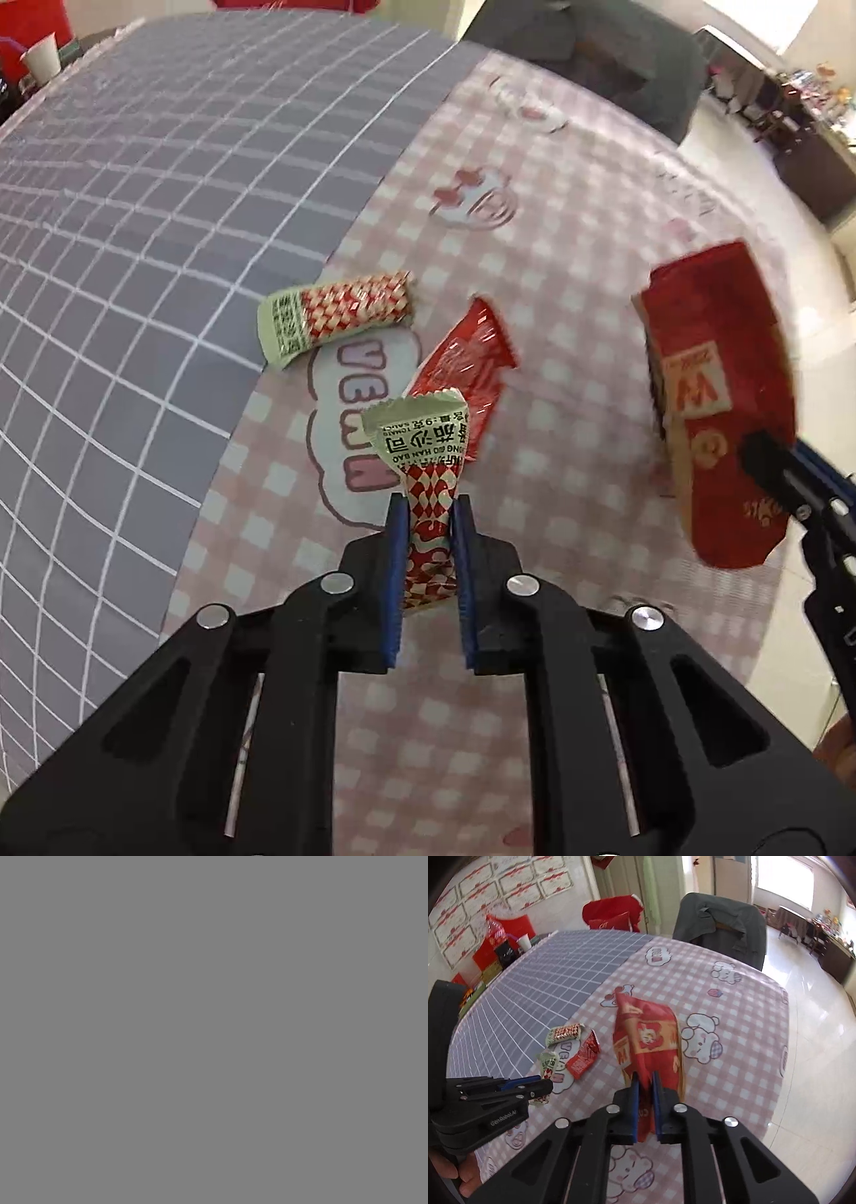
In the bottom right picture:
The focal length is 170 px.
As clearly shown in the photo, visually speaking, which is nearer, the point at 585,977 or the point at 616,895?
the point at 585,977

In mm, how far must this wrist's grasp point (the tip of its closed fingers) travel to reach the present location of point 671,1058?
28

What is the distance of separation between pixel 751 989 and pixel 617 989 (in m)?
0.257

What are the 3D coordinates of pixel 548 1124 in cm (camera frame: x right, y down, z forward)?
(-12.8, 12.0, 17.2)

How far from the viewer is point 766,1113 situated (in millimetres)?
142

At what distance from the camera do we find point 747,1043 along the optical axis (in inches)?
7.84

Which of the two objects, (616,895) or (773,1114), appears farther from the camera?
(616,895)

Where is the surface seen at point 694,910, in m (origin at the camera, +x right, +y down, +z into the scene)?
(0.273, -0.673, 0.664)

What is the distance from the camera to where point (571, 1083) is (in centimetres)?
20.3

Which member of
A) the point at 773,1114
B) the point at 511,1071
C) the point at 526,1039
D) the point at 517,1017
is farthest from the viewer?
the point at 517,1017

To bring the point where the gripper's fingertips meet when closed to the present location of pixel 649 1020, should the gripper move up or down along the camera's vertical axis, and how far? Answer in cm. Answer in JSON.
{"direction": "up", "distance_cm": 4.9}

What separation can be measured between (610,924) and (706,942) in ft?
1.906

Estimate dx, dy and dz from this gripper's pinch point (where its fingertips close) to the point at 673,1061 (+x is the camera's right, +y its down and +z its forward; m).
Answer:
(0.024, -0.015, 0.003)

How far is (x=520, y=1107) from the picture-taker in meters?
0.085

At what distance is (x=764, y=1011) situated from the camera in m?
0.223

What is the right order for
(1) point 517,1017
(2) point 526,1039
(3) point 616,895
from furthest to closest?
(3) point 616,895, (1) point 517,1017, (2) point 526,1039

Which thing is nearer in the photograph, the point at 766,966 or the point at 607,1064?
the point at 607,1064

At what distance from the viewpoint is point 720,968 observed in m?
0.294

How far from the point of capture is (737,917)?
1.851 ft

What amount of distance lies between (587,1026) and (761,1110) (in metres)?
0.279

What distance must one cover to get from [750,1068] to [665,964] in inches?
10.23

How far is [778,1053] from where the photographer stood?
180 mm

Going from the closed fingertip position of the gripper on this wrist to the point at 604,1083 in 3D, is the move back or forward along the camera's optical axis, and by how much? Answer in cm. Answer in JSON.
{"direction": "forward", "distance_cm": 7.0}

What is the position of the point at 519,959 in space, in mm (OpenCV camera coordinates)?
(-607, -371, 572)

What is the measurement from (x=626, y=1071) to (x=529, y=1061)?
208mm

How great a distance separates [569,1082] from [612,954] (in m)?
0.322

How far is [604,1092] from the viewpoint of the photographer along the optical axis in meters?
0.191
